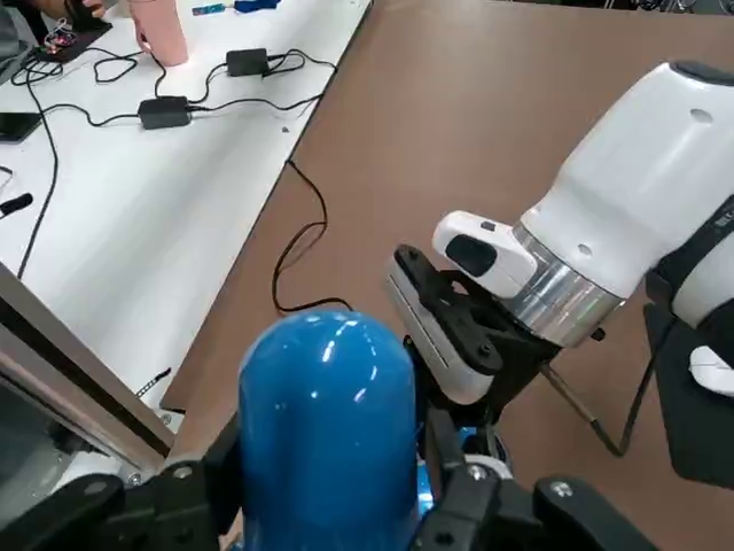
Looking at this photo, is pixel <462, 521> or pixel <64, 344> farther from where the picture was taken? pixel <64, 344>
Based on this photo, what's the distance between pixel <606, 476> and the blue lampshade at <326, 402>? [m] approximately 0.418m
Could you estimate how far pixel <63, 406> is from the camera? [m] approximately 0.308m
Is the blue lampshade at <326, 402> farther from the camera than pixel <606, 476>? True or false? false
